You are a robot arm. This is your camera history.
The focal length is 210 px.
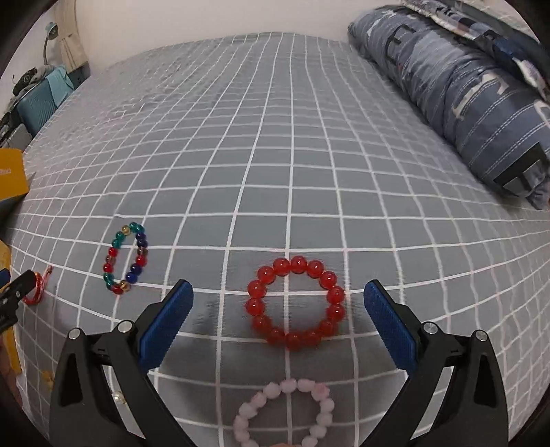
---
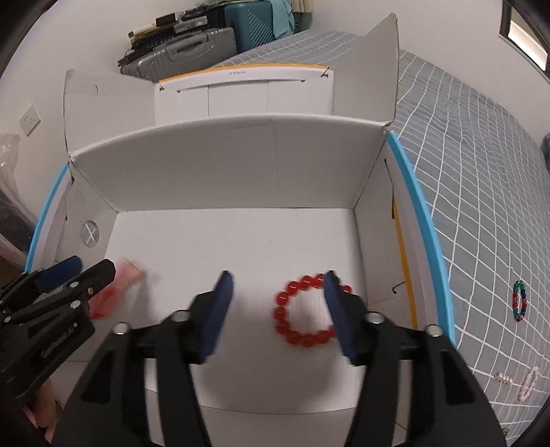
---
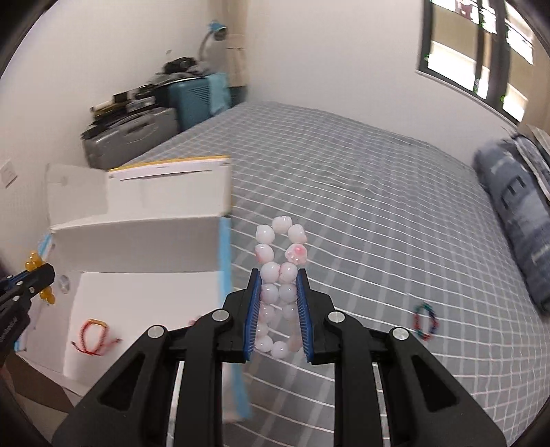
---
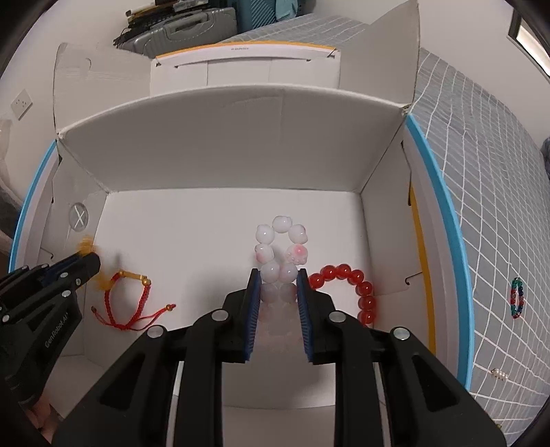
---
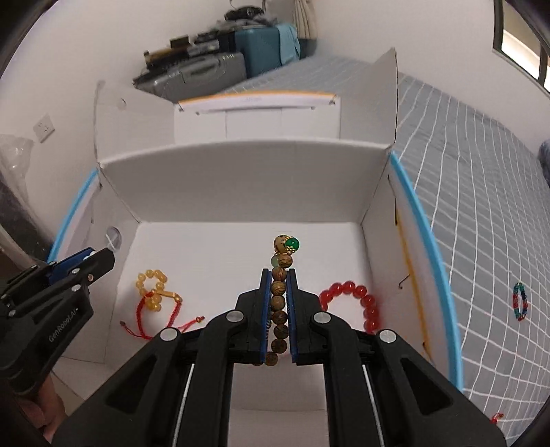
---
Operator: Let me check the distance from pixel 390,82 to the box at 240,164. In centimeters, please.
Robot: 18.2
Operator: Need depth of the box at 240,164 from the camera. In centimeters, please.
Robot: 19.9
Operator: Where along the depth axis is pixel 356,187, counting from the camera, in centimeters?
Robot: 21.6
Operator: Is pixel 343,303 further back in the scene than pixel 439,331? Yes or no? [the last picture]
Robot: Yes
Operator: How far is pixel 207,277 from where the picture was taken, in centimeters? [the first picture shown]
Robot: 15.7
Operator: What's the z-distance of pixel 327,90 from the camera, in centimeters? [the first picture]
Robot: 41.2
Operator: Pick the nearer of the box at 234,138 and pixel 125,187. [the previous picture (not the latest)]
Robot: box at 234,138
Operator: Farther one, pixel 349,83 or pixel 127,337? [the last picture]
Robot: pixel 349,83
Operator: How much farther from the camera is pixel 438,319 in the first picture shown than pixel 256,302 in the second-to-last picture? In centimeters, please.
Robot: 4.0
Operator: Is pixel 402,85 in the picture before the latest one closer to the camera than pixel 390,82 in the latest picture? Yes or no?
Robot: Yes
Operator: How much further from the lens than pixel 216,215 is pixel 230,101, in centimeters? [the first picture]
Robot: 16.8
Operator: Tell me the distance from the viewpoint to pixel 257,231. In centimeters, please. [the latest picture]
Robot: 26.3
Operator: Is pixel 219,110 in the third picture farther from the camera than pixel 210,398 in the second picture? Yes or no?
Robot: Yes
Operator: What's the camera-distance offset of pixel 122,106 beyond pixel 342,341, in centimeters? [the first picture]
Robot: 24.7
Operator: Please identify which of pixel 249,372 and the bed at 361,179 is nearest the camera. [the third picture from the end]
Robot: pixel 249,372
